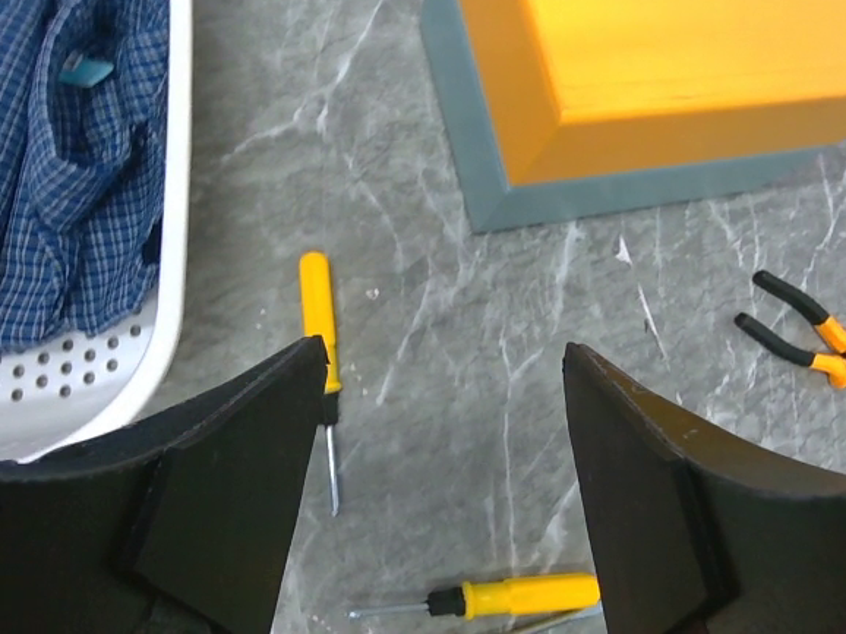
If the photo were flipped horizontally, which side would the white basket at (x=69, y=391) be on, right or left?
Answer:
right
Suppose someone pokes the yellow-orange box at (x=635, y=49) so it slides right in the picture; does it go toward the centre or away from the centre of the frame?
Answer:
away from the centre
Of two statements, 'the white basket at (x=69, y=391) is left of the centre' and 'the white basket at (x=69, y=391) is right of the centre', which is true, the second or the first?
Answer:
the first
